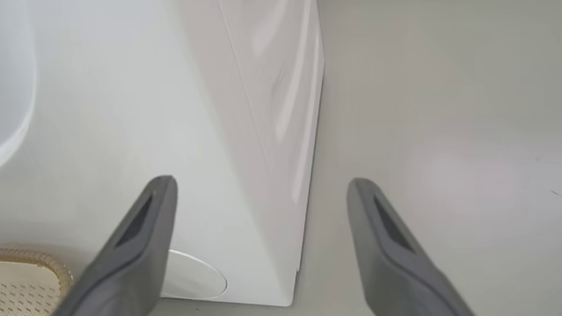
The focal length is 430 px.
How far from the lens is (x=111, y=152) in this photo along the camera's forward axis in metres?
0.283

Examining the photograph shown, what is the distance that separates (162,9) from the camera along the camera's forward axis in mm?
196

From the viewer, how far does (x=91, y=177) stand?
308mm

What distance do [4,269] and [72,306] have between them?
1.393ft

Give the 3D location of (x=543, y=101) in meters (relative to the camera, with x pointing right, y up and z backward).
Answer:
(0.333, 0.073, -0.577)

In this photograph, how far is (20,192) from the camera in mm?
338

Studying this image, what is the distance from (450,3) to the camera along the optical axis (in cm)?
77.6

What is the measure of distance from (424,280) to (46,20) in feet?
0.702

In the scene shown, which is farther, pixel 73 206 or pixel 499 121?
pixel 499 121

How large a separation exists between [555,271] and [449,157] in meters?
0.165

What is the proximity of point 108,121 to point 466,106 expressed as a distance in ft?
1.599

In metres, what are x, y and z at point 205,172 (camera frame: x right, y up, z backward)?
(-0.049, -0.009, -0.284)

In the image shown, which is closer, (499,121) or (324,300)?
(324,300)

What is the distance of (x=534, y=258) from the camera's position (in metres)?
0.444

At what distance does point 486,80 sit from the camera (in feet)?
2.052

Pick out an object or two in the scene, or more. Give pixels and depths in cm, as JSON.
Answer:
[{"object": "white washing machine", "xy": [82, 22], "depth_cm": 20.7}]

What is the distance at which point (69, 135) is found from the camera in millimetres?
276

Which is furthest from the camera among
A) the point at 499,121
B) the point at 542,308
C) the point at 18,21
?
the point at 499,121
